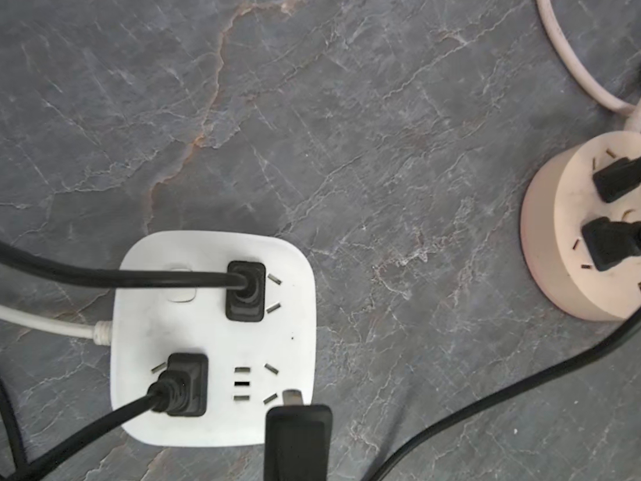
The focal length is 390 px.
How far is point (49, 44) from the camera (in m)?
0.216
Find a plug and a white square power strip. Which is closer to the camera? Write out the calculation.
Plug: pixel (181, 384), depth ≈ 16.1 cm
White square power strip: pixel (166, 321), depth ≈ 18.8 cm
Depths: 16.1 < 18.8
Answer: plug
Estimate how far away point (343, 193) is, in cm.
23.8
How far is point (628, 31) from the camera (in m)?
0.281
